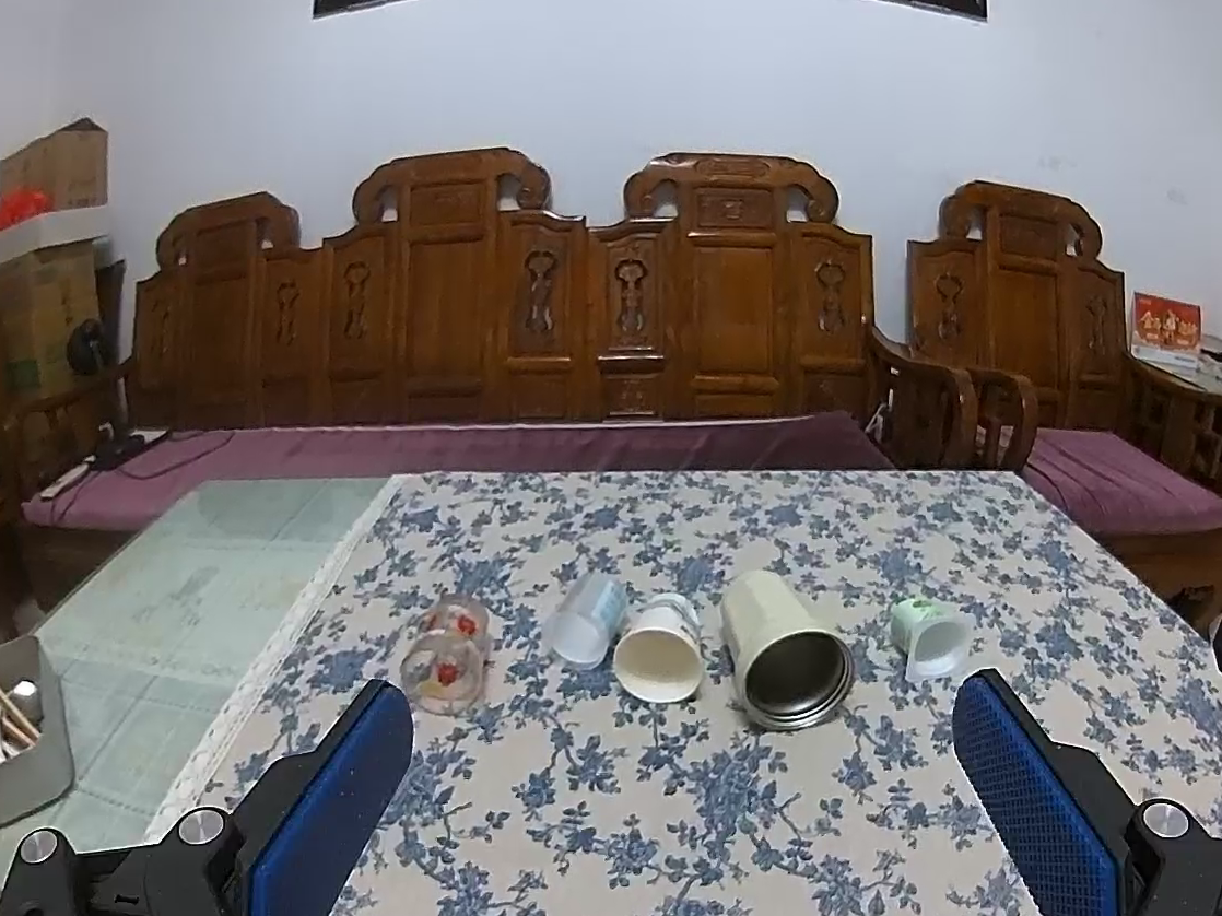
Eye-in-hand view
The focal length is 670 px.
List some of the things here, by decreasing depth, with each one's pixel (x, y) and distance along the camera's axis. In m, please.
wooden sofa: [729, 295], 1.585 m
clear plastic cup: [580, 632], 0.559 m
clear plastic cup: [456, 614], 0.540 m
cream paper cup: [658, 658], 0.527 m
cream paper cup: [792, 671], 0.519 m
clear plastic cup: [442, 672], 0.498 m

